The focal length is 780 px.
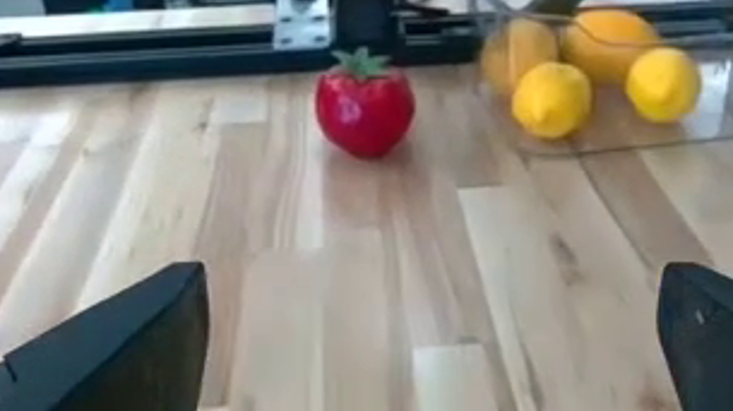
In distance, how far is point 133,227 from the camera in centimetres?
48.3

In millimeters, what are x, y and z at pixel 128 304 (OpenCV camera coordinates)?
(-27, 11, 90)

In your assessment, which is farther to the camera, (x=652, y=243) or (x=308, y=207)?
(x=308, y=207)

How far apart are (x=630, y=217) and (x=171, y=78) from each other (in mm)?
399

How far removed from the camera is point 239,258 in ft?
1.487

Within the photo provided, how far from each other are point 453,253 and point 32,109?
380mm

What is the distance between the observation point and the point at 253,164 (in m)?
0.541

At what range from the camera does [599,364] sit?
372 mm

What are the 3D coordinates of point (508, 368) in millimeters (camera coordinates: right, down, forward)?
(67, 77, 371)

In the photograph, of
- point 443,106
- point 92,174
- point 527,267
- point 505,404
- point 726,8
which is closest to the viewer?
point 505,404

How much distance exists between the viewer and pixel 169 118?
1.988 feet

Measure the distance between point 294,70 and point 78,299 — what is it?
0.313 metres

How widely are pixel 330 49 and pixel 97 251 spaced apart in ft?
0.960

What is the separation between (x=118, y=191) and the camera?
51.9cm

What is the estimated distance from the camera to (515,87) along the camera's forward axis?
1.824 feet

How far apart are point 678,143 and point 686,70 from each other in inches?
2.07

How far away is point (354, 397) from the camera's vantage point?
0.361 m

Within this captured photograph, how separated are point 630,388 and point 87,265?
301 mm

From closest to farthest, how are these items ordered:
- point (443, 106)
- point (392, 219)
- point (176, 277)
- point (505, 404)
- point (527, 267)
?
1. point (176, 277)
2. point (505, 404)
3. point (527, 267)
4. point (392, 219)
5. point (443, 106)

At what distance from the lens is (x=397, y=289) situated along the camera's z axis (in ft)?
1.393

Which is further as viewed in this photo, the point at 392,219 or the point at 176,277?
the point at 392,219

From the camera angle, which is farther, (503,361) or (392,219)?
(392,219)

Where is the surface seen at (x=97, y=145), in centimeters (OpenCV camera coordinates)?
(-19.8, -4.4, 57.2)
